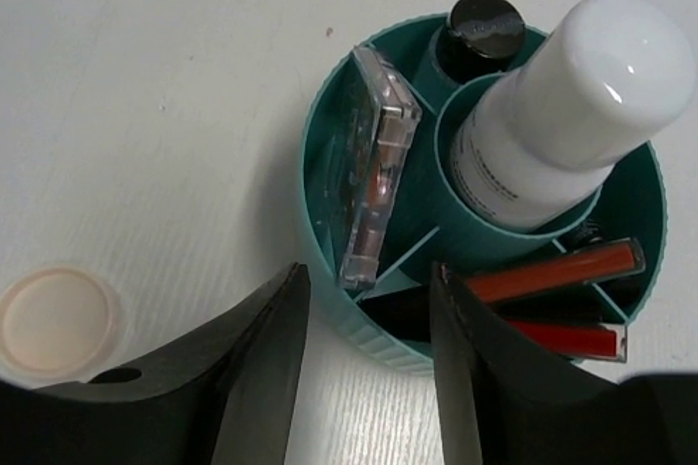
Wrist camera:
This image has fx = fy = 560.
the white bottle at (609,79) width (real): 33mm
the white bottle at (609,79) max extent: 76mm
